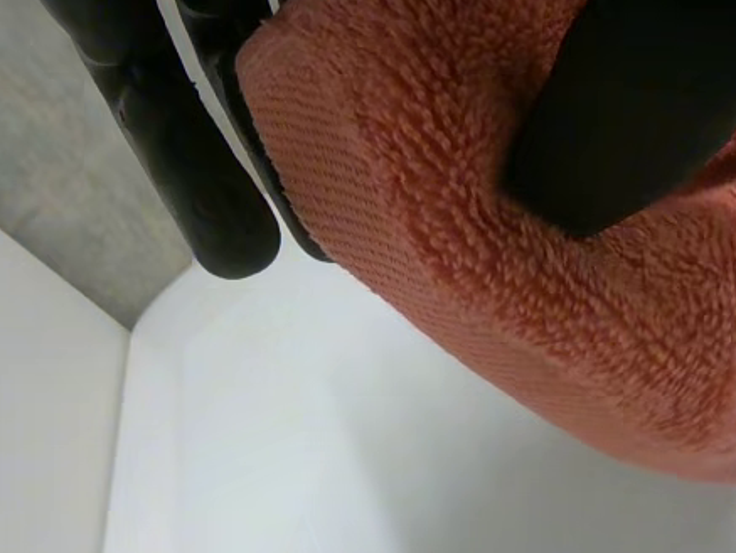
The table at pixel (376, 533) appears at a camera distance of 10 in.
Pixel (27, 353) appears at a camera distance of 20 in.
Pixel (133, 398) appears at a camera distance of 21 in.
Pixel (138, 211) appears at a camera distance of 26 in.
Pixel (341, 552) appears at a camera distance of 11 in.
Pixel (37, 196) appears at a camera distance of 24 in.
